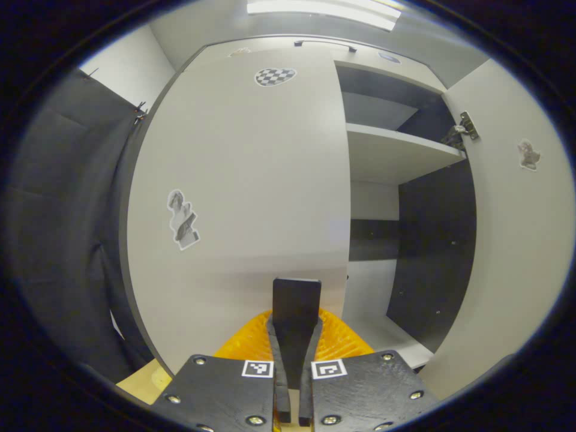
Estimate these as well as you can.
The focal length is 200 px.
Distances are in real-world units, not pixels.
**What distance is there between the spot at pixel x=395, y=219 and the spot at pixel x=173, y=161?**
approximately 10.6 inches

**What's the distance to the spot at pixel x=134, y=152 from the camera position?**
approximately 6.7 inches

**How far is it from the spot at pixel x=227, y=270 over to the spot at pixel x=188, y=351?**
approximately 5.8 inches

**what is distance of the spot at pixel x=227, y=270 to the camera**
approximately 6.1 inches

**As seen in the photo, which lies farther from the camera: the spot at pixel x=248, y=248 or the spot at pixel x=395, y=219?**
the spot at pixel x=395, y=219

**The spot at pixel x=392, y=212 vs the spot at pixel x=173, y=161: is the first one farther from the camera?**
yes

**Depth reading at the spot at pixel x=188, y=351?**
approximately 5.9 inches

